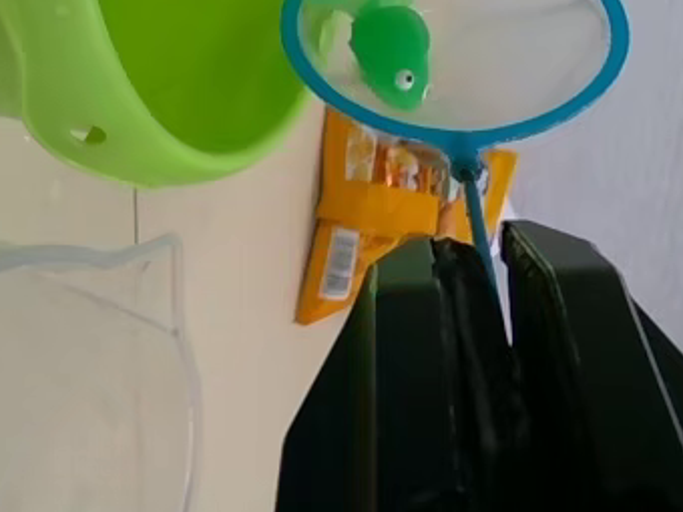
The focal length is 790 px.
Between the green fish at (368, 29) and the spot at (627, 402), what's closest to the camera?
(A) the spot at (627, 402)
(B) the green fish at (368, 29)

(A)

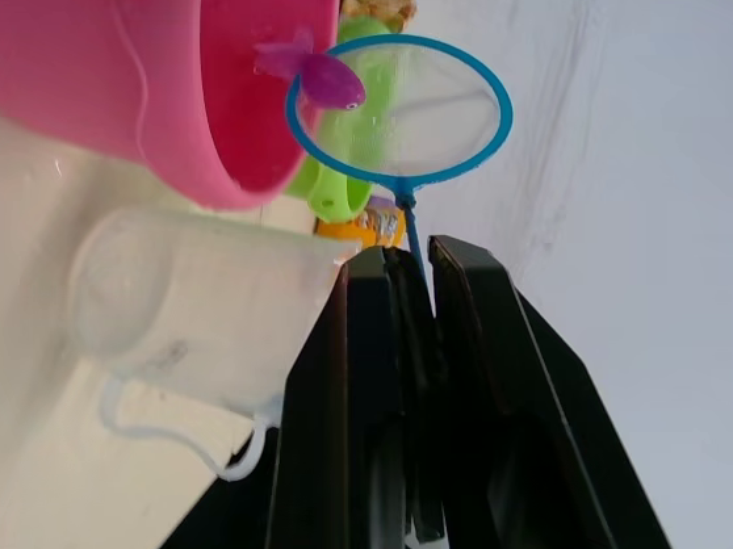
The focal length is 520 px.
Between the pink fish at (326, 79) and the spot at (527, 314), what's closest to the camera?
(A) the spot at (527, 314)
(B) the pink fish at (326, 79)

(A)

